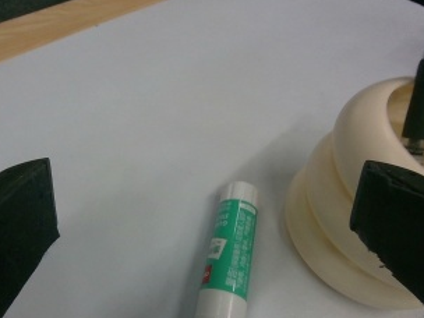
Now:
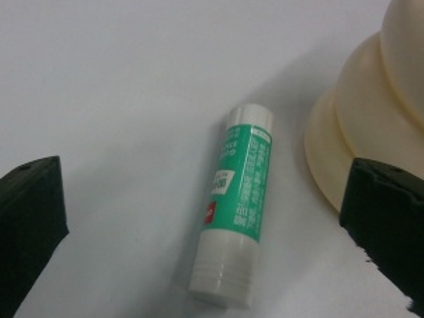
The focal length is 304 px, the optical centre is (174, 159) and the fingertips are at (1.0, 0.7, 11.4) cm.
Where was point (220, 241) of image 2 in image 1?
[215, 298]
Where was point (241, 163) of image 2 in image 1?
[232, 233]
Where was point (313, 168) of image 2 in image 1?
[292, 234]
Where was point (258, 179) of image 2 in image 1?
[245, 246]
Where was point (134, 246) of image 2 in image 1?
[135, 290]
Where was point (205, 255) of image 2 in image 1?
[203, 311]
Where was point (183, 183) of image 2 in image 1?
[184, 246]
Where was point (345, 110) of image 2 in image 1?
[313, 193]
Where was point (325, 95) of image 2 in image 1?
[300, 174]
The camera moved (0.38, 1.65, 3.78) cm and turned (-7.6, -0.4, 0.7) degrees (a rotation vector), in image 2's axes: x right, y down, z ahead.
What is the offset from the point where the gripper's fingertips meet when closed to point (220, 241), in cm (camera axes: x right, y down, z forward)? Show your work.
In image 1: (215, 298)
Lens distortion: small, but there's too little parallax to triangulate reliably
Depth by eye ≈ 12.2 cm
Right of the camera = (x − centre x) × depth ÷ focal length = (220 − 174) × 12.2 ÷ 304 = 1.8 cm
Down from the camera = (y − centre y) × depth ÷ focal length = (241 − 159) × 12.2 ÷ 304 = 3.3 cm
From the fingertips = (right, down, depth) − fingertips = (1.8, 3.3, 12.2) − (1.0, 0.7, 11.4) = (0.8, 2.6, 0.8) cm
Between the fingers? no
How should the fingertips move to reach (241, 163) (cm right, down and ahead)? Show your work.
In image 1: (232, 233)
Lens distortion: small
Corrected for the turn = (232, 233) rotated by (7.6, 0.4, -0.7) degrees = (233, 191)
Disparity in y = 191 − 163 = 28 px
Pixels from centre = 191 − 159 = 32 px
Depth = (focal length × move down − pixels from centre × move ahead) ÷ disparity = (304 × 1.65 − 32 × 3.78) ÷ 28 = (501.6 − 120.96) ÷ 28 = 380.64 ÷ 28 = 13.6 cm
Right of the camera = (x − centre x) × depth ÷ focal length = (241 − 174) × 13.6 ÷ 304 = 3.0 cm
Down from the camera = (y − centre y) × depth ÷ focal length = (163 − 159) × 13.6 ÷ 304 = 0.2 cm
From the fingertips = (right, down, depth) − fingertips = (3.0, 0.2, 13.6) − (1.0, 0.7, 11.4) = (2.0, -0.5, 2.2) cm
Between the fingers? no
